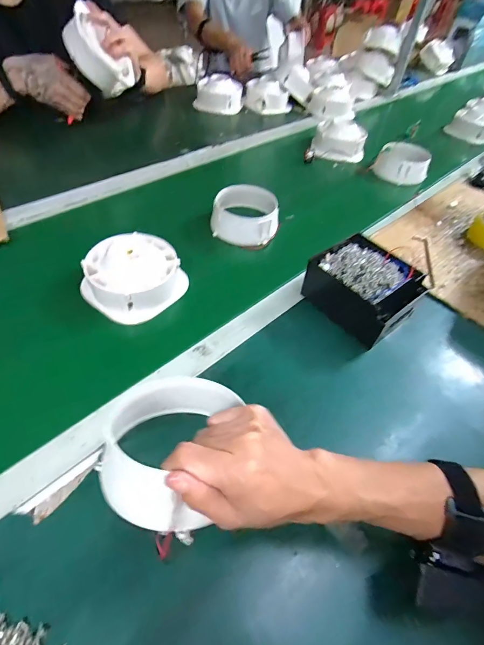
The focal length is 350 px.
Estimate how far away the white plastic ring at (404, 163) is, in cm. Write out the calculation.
Edges: (369, 167), (429, 167)
True span ≈ 14.7 cm
Span in pixels = 429 − 369 = 60 px
Distance = focal length × true span ÷ span in pixels = 350 × 14.7 ÷ 60 = 85.8 cm
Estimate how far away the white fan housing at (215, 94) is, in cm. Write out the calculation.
Edges: (192, 104), (243, 104)
True span ≈ 15.0 cm
Span in pixels = 243 − 192 = 51 px
Distance = focal length × true span ÷ span in pixels = 350 × 15.0 ÷ 51 = 102.9 cm
